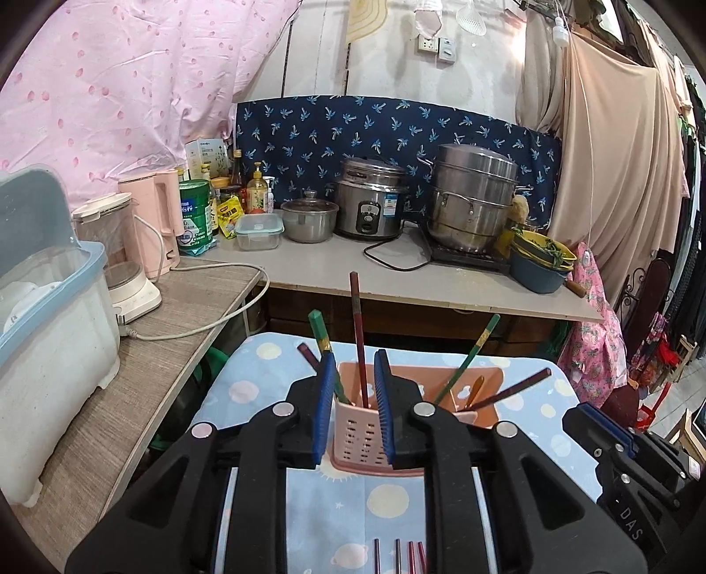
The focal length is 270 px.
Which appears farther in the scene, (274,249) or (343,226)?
(343,226)

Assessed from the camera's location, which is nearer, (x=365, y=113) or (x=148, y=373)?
(x=148, y=373)

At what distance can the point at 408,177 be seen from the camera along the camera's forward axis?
104.6cm

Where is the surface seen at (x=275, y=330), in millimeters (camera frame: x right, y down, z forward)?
(-252, 144, 837)

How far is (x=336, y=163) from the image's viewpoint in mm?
1037

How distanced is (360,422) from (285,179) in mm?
1109

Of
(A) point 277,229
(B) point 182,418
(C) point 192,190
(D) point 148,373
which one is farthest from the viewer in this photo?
(A) point 277,229

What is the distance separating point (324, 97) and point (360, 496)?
47.01 inches

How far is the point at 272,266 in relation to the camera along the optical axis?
68.2 centimetres

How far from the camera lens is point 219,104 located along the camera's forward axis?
2.535ft

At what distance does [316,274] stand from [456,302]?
1.144ft

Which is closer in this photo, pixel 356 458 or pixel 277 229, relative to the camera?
pixel 356 458

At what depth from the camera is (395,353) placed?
19.58 inches

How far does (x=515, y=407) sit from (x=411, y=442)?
43.6cm

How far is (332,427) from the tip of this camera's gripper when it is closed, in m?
0.27

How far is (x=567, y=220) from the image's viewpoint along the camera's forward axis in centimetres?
88.1

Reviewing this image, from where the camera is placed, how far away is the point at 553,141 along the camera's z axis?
834mm

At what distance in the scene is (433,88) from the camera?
92.0 centimetres

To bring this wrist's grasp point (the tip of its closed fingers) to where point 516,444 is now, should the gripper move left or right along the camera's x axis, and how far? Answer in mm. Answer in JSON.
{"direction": "right", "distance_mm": 45}

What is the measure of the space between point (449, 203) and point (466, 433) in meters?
0.78

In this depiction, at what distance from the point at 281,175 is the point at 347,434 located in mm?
1111

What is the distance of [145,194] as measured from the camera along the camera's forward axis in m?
0.43

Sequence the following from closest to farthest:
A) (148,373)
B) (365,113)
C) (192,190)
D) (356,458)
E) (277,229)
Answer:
(356,458) → (148,373) → (192,190) → (277,229) → (365,113)

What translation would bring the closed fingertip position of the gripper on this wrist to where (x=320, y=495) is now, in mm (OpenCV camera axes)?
(-40, 214, 121)

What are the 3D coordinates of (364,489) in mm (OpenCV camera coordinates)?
(12, 247, 263)

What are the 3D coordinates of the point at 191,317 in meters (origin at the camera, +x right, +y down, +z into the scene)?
(-0.290, 0.056, 0.421)

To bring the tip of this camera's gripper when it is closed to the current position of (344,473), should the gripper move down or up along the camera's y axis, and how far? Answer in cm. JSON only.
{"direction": "down", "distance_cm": 20.0}
